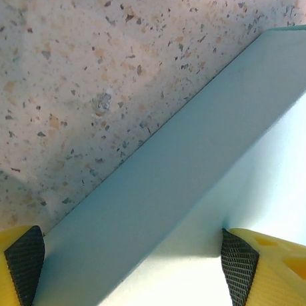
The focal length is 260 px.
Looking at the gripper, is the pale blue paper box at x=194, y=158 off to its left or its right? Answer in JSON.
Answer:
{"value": "right"}
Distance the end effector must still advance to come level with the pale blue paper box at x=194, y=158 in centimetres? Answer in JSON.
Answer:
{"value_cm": 1.3}
